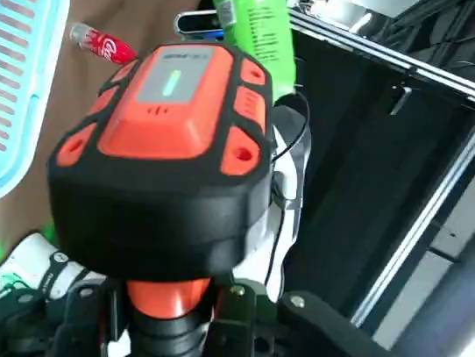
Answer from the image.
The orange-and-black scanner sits 0.083 metres from the camera.
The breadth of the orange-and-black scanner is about 0.060 metres.
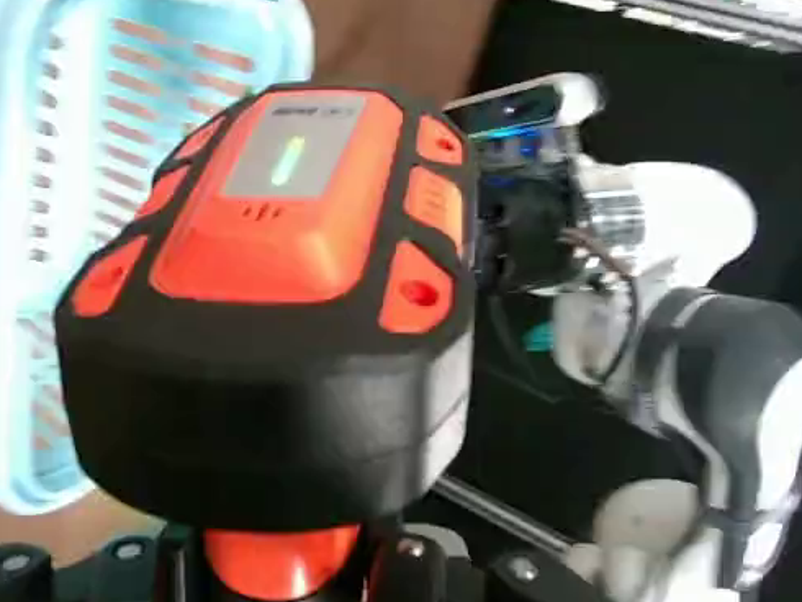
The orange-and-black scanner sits 0.081 metres from the camera.
